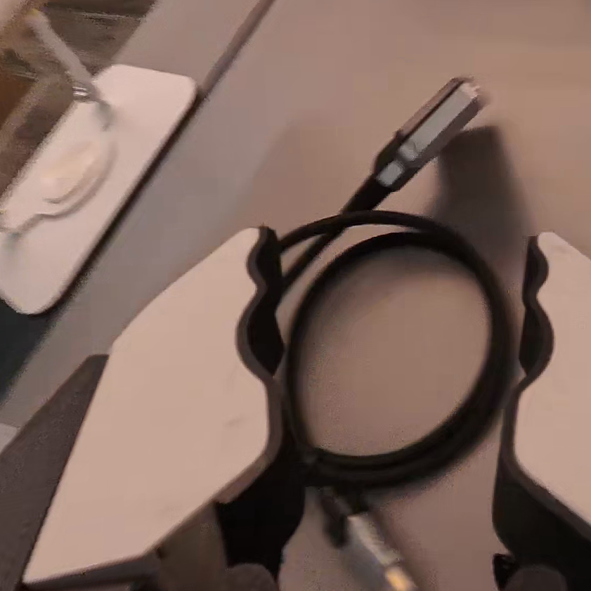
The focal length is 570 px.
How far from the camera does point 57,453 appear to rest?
0.083m

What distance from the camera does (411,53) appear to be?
35.4 cm

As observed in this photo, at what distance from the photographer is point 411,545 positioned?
9.15 inches

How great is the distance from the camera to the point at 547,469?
67 millimetres

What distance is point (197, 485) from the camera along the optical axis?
2.93 inches

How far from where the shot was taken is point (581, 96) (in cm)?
26.5

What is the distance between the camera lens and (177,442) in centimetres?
8.1

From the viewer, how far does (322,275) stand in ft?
1.020
